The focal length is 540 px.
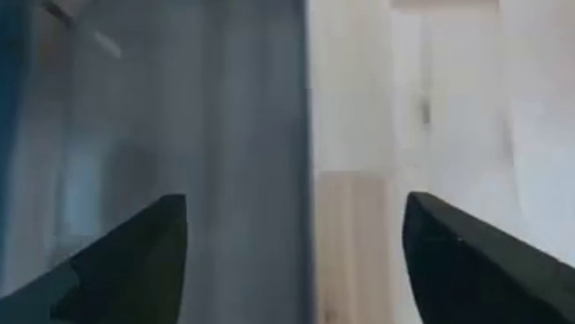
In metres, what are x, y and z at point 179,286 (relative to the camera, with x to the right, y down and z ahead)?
(-0.019, 0.022, 0.096)

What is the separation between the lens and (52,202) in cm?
25.4

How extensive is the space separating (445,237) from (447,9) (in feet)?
0.59

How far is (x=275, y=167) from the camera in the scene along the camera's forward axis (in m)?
0.24

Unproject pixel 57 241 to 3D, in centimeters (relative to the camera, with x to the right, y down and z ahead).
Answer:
(-11.0, 3.8, 25.2)

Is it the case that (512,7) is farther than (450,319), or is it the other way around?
(512,7)

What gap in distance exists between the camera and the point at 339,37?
250 mm

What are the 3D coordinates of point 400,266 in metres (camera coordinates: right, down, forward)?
(0.046, 0.042, 0.229)

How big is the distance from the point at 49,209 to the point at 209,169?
0.267ft

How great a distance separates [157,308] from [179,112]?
0.593 feet

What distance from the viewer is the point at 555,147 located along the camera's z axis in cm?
22.9

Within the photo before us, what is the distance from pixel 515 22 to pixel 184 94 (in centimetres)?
15.2

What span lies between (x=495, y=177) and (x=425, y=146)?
0.099 feet

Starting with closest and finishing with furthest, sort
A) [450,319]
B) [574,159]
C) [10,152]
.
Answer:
[450,319] < [574,159] < [10,152]

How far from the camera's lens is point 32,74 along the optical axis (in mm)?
265

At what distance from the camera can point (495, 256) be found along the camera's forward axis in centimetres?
8.0

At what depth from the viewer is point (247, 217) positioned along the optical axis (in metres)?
0.24

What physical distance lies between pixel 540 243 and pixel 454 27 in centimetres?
9.7

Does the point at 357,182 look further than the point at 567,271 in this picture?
Yes

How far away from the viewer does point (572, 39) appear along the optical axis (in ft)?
0.77

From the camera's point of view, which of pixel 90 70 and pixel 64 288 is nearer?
pixel 64 288

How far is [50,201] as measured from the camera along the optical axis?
255mm

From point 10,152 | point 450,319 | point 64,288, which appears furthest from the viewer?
point 10,152
